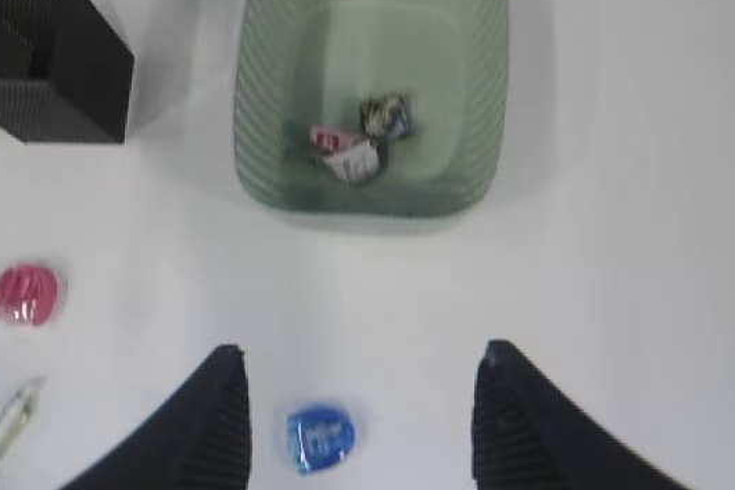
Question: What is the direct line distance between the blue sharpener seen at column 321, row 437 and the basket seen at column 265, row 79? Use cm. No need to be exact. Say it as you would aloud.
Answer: Twenty-three centimetres.

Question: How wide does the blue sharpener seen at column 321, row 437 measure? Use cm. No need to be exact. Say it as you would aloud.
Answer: Four centimetres.

